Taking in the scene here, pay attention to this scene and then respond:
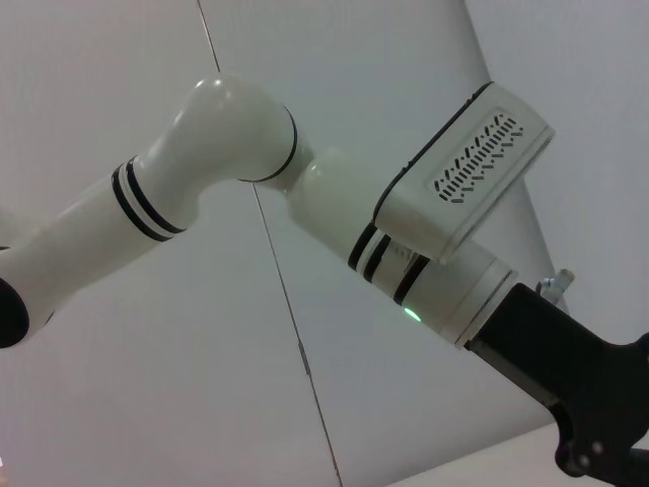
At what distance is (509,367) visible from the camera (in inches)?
13.99

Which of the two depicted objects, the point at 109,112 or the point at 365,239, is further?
the point at 109,112

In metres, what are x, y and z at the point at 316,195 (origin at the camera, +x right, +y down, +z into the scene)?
(-0.009, -0.031, 0.371)

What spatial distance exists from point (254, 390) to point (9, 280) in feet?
1.48

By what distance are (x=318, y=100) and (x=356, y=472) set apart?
0.50m

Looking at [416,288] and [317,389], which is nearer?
[416,288]

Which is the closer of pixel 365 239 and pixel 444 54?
pixel 365 239

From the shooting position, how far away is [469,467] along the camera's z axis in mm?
748

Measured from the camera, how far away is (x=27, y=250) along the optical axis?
397 millimetres

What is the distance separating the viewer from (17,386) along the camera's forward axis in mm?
753

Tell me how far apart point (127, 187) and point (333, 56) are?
532 mm

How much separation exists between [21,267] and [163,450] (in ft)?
1.49

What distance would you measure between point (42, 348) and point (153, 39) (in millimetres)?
418

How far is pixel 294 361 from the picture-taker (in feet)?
2.66

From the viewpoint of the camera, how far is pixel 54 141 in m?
0.78

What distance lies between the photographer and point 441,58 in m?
0.87

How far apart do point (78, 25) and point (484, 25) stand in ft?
1.77

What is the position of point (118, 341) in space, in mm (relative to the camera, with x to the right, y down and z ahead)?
(-267, 120, 776)

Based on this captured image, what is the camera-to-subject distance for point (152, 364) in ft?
2.57

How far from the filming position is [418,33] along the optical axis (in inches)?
34.20

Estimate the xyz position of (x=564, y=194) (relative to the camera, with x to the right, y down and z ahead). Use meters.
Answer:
(0.300, -0.066, 0.794)
